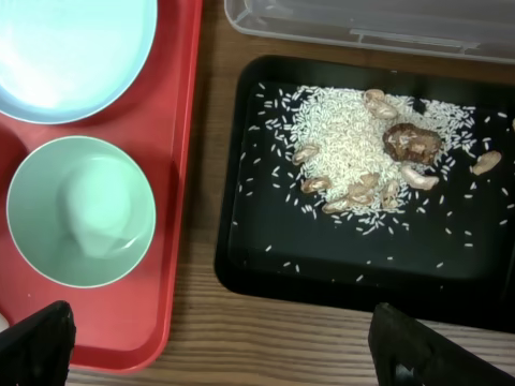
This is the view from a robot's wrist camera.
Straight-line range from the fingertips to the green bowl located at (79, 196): 26 centimetres.
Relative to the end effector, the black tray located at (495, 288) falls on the right.
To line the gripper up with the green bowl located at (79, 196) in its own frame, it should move 13 centimetres left and 6 centimetres down.
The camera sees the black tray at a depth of 30 centimetres.
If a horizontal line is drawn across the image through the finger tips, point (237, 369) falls below it.
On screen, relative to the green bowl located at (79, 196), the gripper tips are lower.
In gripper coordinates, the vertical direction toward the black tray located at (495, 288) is down.
